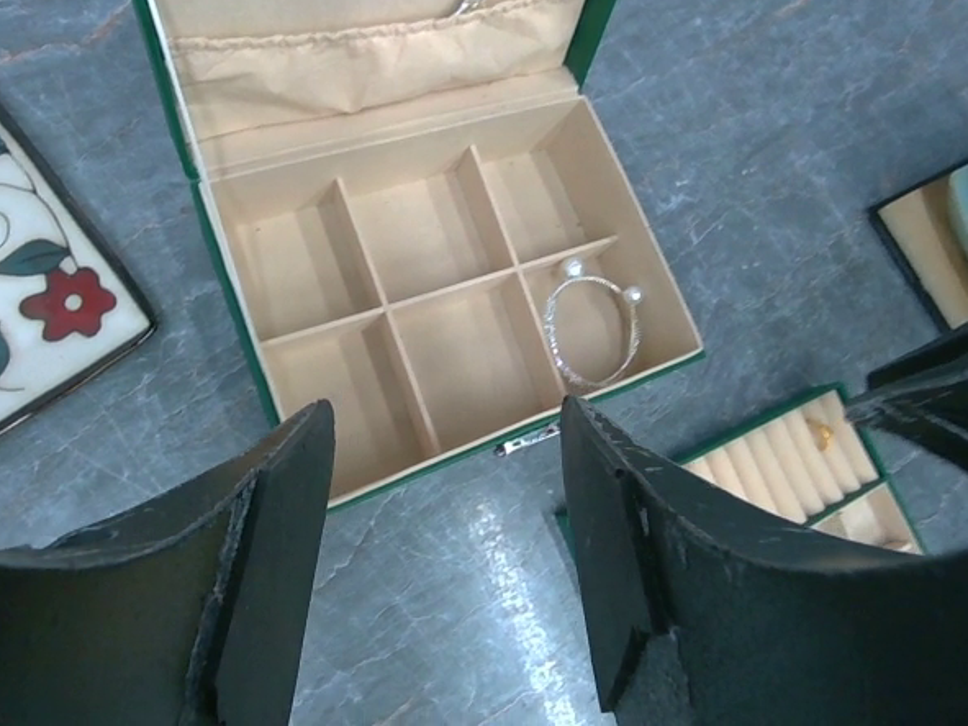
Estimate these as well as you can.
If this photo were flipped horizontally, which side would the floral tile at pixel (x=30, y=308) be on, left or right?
right
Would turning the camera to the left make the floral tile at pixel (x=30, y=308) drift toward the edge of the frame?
no
